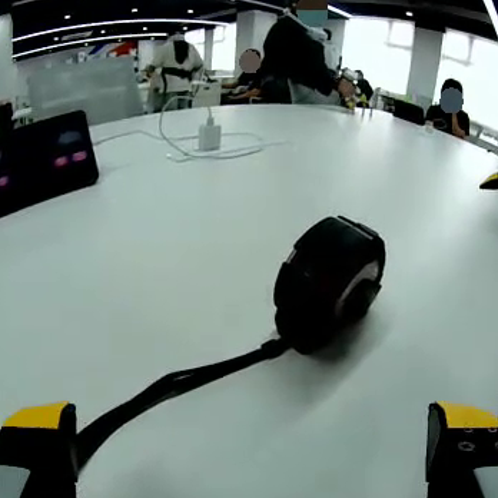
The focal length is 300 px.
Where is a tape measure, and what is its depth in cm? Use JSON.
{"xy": [329, 282], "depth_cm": 17.6}
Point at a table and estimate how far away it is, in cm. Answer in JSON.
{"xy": [305, 149], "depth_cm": 66.5}
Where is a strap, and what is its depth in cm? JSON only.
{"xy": [171, 384], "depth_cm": 17.9}
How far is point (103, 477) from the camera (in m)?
0.12
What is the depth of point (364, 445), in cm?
15.8
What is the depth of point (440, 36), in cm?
352.8
